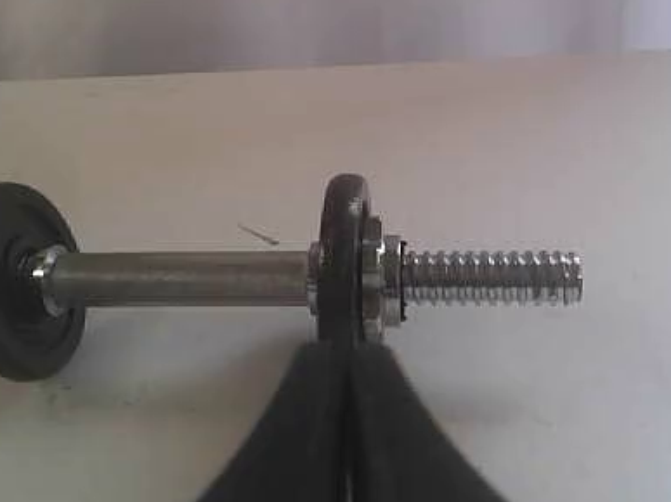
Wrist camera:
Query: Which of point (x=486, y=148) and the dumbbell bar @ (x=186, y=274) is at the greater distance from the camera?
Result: point (x=486, y=148)
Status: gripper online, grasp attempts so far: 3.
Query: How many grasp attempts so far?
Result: There have been 3 grasp attempts so far.
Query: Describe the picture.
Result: A dumbbell with black weight plates and a threaded end lies on a pale surface, with dark gripper fingers reaching in from the bottom.
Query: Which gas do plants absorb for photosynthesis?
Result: Carbon dioxide
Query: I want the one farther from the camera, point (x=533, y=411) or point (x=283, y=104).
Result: point (x=283, y=104)
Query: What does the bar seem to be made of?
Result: The bar seems to be made of metal.
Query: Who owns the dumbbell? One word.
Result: Unknown
